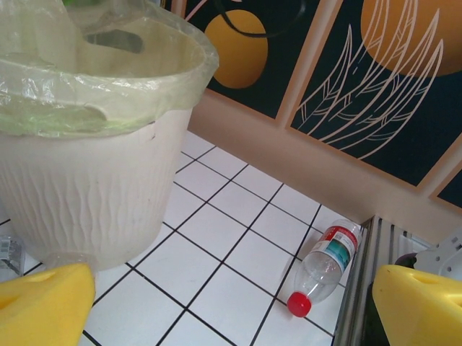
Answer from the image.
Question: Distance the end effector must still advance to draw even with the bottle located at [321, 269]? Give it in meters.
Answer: Roughly 0.267 m ahead of the tips.

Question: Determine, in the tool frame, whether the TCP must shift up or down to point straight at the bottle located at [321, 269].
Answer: It's down.

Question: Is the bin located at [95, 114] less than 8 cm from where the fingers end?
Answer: no

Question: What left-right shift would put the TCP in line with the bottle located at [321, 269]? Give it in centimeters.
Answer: 14.2 cm to the right, approximately.

